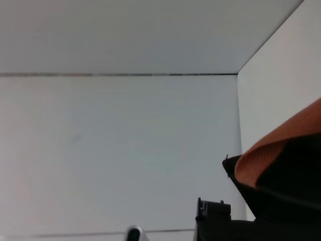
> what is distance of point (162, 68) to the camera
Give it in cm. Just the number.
75.6
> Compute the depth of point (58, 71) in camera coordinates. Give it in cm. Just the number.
75.4
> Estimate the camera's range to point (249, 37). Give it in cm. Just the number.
61.0
